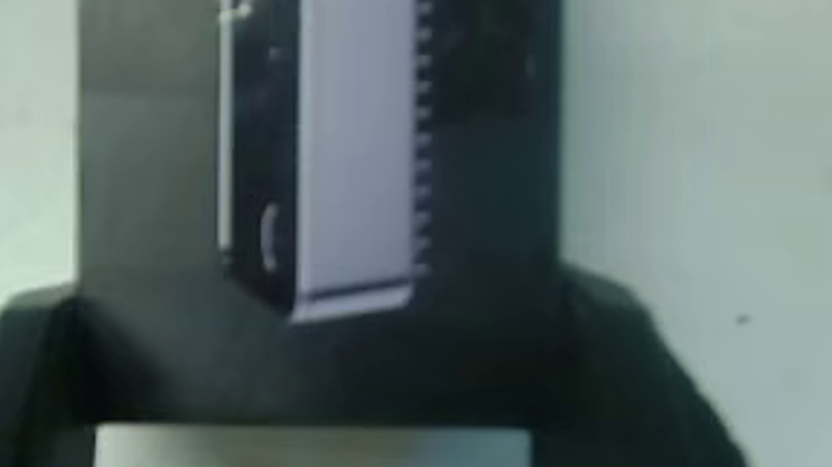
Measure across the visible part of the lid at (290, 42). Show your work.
Real span: about 5.4 cm
Endpoints: (82, 42), (558, 42)
Span in pixels = 558 - 82 = 476 px
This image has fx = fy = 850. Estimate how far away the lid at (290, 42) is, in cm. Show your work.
Depth = focal length * real span / span in pixels = 850 * 5.4 / 476 = 9.6 cm
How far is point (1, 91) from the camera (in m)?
0.144
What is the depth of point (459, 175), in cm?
9.5
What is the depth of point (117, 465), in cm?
12.8
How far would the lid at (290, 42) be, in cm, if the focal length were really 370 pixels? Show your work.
Depth = focal length * real span / span in pixels = 370 * 5.4 / 476 = 4.2 cm
